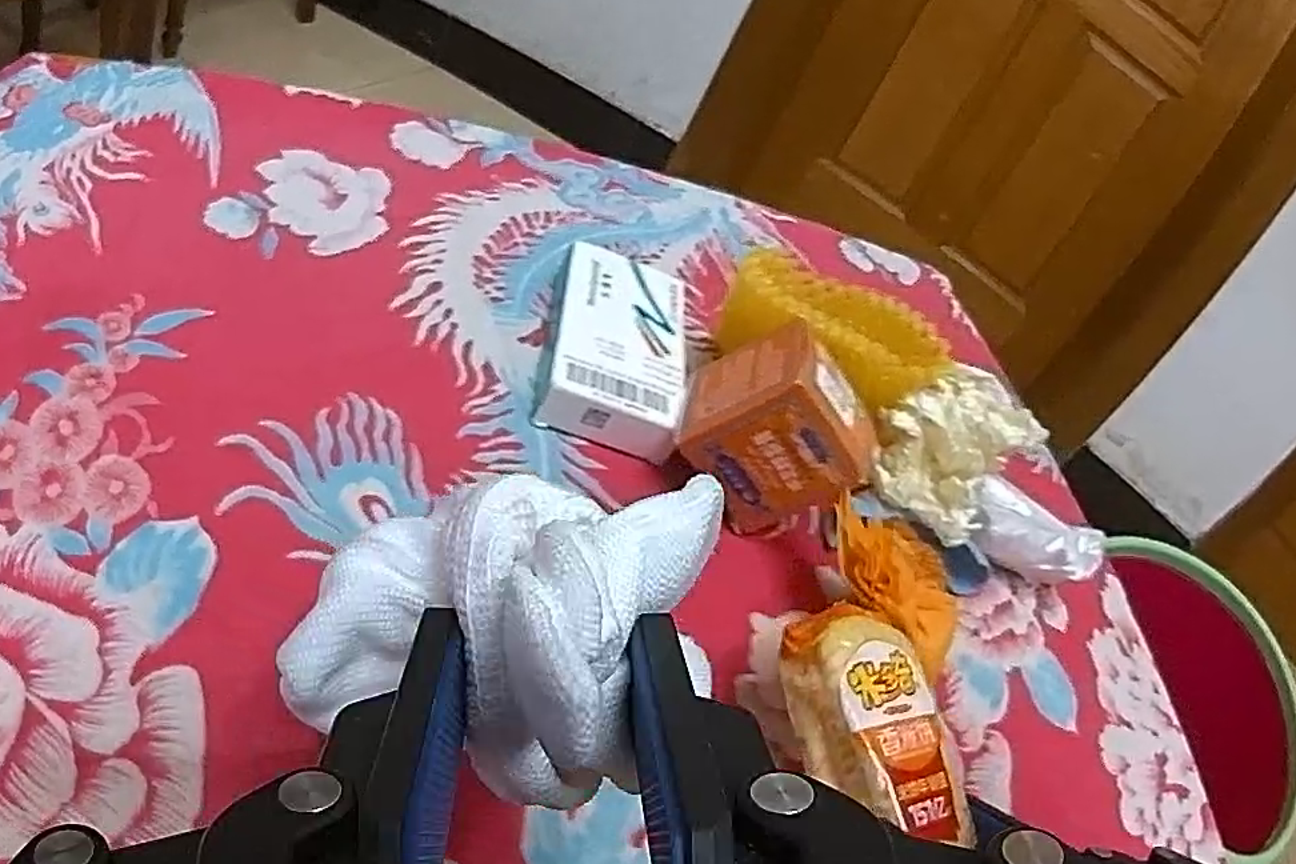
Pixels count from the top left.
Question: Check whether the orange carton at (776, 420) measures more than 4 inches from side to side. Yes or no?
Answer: no

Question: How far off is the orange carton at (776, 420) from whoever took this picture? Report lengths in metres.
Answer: around 0.245 metres

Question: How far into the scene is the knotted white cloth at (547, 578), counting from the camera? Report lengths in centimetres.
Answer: around 11.4 centimetres

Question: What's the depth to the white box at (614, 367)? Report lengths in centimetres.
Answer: around 28.3 centimetres

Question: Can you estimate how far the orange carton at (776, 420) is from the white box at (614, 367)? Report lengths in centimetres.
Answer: around 6.3 centimetres

